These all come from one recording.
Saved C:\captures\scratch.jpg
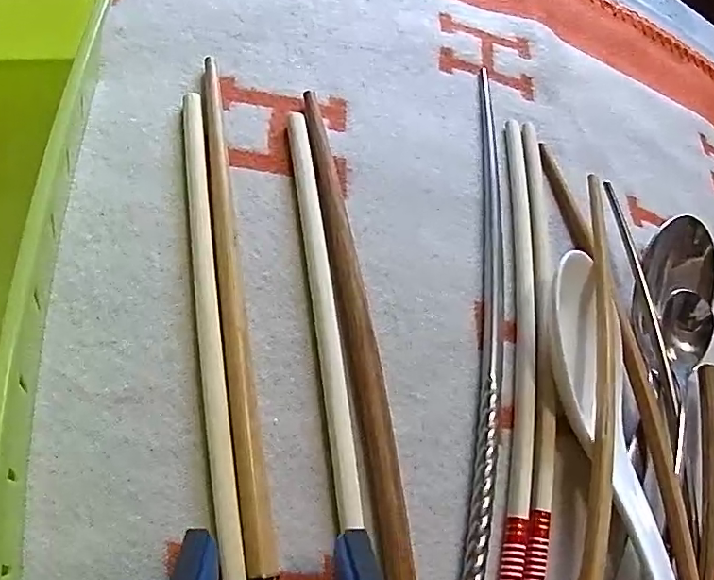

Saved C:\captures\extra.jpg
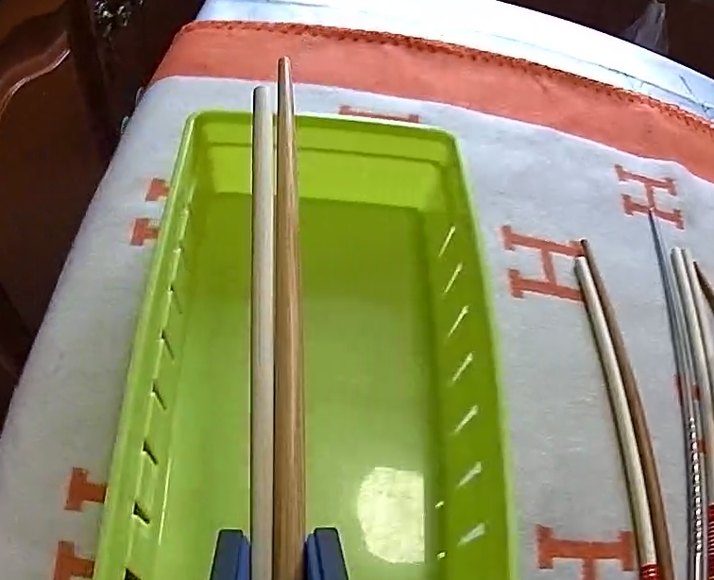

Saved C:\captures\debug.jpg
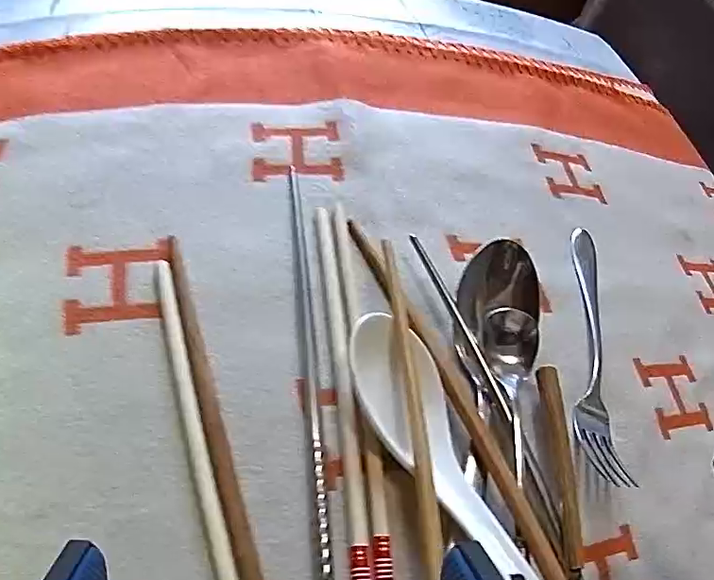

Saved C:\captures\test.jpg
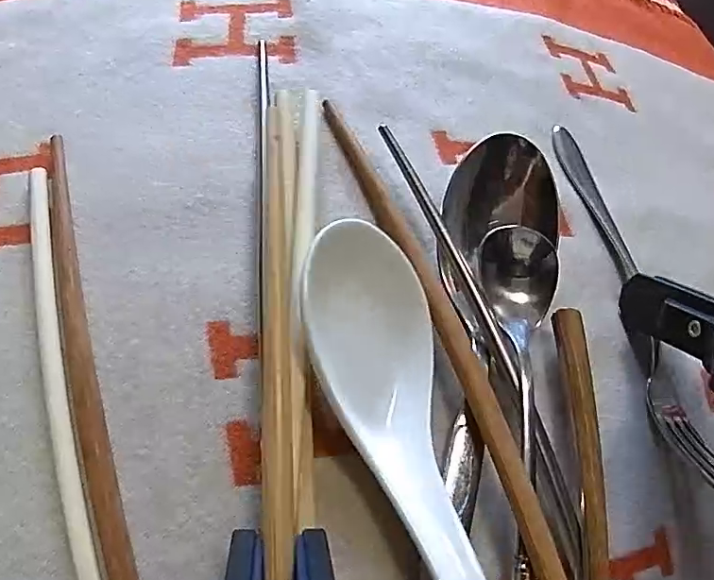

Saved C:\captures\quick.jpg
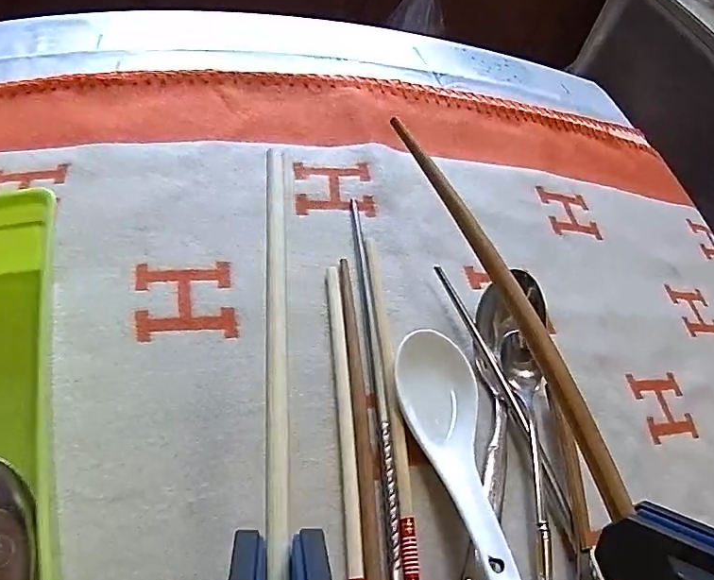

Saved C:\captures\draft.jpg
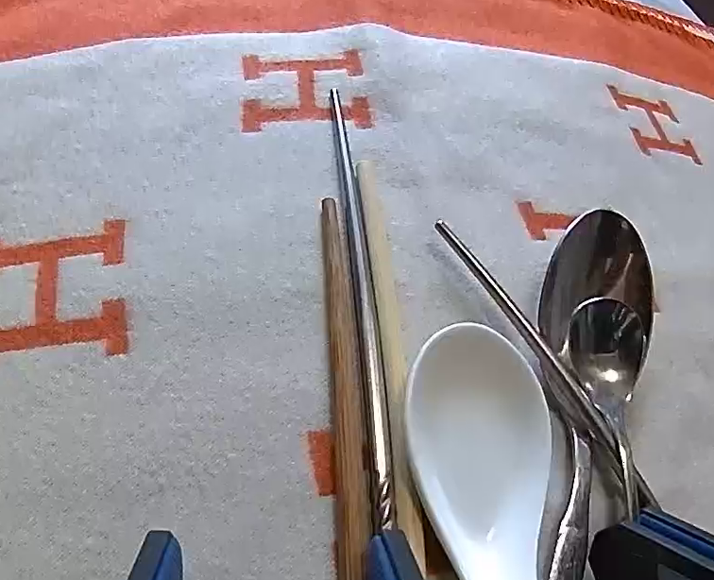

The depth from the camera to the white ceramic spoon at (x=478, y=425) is 14.1 centimetres.
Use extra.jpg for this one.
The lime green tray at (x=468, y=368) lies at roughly 20.1 centimetres from the camera.
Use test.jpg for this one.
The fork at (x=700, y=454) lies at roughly 17.6 centimetres from the camera.
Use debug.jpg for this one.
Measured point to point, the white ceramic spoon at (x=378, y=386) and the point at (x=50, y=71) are 26.4 centimetres apart.
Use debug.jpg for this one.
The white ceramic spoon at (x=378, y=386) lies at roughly 21.1 centimetres from the camera.
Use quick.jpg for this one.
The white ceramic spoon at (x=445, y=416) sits 24.8 centimetres from the camera.
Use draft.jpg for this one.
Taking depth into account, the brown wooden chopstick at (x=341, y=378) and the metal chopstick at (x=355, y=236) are 4.6 centimetres apart.
